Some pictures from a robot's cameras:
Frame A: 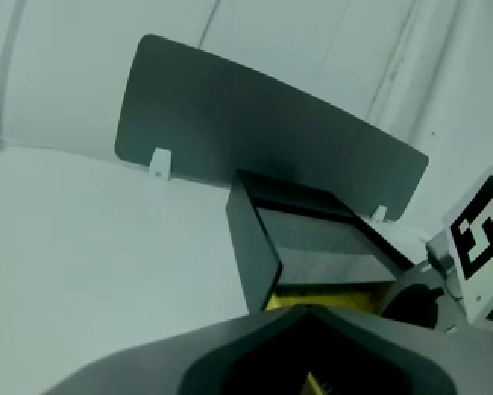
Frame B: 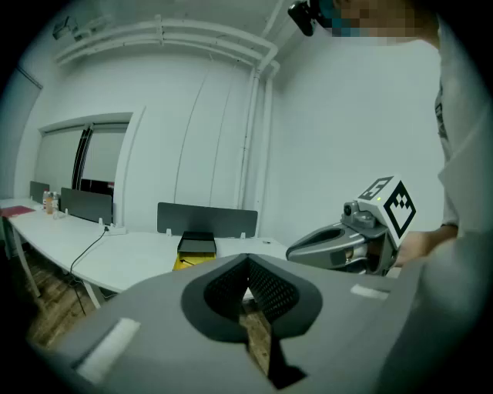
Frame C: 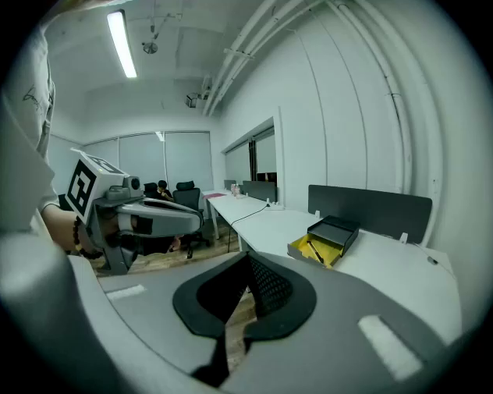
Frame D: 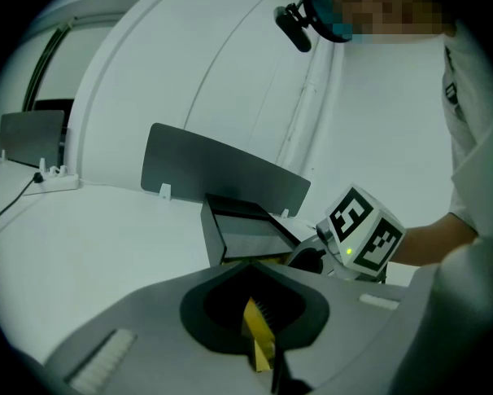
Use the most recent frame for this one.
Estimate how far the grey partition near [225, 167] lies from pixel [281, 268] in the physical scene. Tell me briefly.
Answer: The distance is about 16.7 in.
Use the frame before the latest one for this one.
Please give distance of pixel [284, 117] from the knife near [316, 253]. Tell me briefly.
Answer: About 50.2 in apart.
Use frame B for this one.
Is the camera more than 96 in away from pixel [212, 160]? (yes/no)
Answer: no
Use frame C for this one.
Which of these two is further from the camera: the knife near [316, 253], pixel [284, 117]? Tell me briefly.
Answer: Pixel [284, 117] lies farther out.
